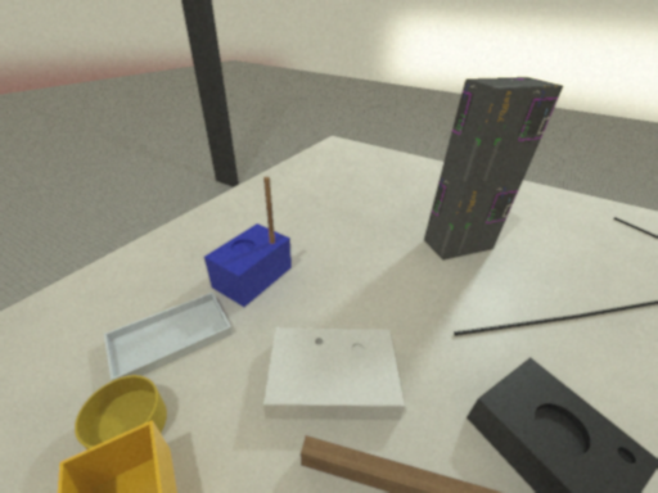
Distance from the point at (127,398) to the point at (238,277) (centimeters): 10.9
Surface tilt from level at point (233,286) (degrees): 90
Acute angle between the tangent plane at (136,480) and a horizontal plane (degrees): 0
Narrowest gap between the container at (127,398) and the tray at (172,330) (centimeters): 1.1
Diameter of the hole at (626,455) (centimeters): 0.8
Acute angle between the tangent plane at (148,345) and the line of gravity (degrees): 90
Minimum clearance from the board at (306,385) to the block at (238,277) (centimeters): 4.9
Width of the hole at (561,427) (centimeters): 2.9
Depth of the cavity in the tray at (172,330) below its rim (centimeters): 0.8
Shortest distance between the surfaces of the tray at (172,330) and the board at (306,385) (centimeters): 3.8
